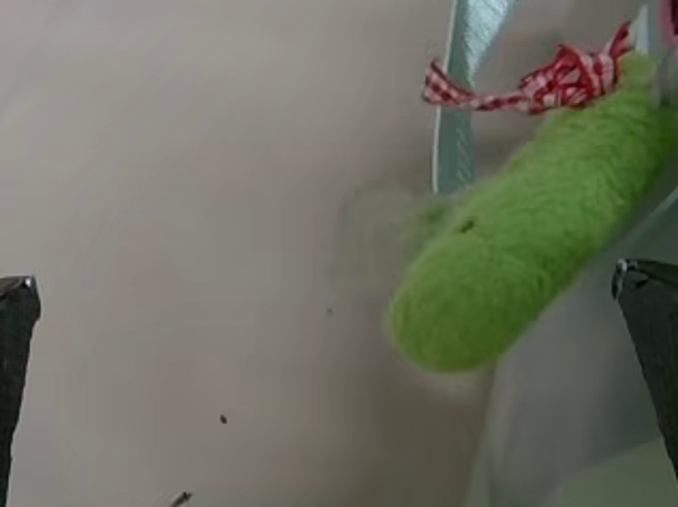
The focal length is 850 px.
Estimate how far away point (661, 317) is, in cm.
9.1
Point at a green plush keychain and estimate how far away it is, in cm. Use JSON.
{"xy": [518, 236], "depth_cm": 11.1}
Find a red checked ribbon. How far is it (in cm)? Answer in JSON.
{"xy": [576, 80], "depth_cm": 12.3}
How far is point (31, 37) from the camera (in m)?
0.39
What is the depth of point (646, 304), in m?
0.09
